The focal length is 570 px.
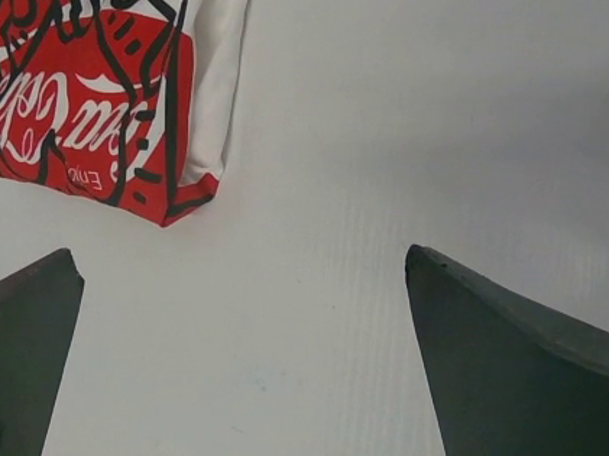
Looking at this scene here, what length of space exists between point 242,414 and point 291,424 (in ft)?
0.120

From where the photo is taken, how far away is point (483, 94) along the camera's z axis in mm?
238

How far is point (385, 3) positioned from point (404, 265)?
0.121 metres

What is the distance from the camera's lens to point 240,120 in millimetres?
318

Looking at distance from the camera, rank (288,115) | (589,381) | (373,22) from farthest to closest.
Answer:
(288,115), (373,22), (589,381)

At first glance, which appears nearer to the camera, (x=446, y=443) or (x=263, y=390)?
(x=446, y=443)

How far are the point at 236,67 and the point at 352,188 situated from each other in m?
0.101

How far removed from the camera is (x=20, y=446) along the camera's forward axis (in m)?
0.108

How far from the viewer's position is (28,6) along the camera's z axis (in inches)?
14.59

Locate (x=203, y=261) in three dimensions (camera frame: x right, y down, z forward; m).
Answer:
(-0.063, 0.020, 0.347)

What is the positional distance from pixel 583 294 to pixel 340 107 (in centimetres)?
13.3

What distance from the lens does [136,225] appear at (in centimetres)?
38.4

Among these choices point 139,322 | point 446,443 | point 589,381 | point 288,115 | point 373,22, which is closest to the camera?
point 589,381

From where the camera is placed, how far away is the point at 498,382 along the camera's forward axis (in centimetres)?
10.2

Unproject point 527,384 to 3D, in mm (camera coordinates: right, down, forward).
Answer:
(34, 24, 92)

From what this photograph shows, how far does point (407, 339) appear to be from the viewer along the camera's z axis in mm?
270

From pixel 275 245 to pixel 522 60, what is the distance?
0.153 m

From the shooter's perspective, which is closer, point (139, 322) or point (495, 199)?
point (495, 199)

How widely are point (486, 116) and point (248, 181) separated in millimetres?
136

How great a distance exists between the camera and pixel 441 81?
0.248 meters

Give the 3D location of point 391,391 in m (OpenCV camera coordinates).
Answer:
(0.041, 0.077, 0.278)

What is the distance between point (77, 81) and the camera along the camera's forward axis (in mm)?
344

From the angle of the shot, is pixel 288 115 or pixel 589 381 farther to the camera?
pixel 288 115
